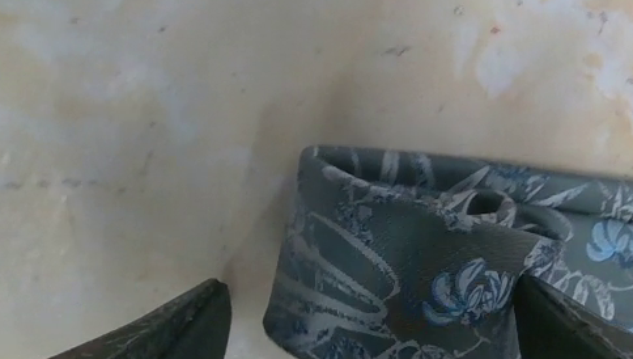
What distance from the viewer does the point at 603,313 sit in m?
0.168

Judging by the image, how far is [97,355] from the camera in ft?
0.309

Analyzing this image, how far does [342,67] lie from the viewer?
0.487ft

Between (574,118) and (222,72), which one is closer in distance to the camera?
(222,72)

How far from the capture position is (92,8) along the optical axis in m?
0.135

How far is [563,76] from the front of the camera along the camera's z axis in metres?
0.161

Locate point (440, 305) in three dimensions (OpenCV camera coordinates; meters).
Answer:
(0.029, 0.029, 0.127)

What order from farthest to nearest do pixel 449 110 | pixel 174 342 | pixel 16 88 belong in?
pixel 449 110 → pixel 16 88 → pixel 174 342

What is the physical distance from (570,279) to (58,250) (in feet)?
0.466

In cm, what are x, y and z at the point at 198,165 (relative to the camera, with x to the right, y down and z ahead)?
(-2.9, -0.3, 14.7)

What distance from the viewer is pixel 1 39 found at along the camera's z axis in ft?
0.437

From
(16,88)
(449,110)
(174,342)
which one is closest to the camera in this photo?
(174,342)

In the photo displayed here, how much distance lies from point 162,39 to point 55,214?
0.160ft

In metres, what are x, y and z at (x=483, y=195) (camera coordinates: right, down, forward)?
(0.047, 0.005, 0.153)

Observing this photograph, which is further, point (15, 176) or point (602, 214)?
point (602, 214)

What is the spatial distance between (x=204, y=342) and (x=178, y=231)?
0.104ft

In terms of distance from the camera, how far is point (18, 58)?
0.442 feet

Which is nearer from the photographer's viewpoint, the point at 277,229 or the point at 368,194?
the point at 368,194

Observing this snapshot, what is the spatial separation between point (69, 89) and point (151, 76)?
0.018 meters

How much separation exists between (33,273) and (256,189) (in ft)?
0.187

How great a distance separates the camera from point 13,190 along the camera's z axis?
0.460 feet

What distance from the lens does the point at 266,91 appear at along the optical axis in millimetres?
146

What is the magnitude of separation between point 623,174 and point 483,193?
56 mm
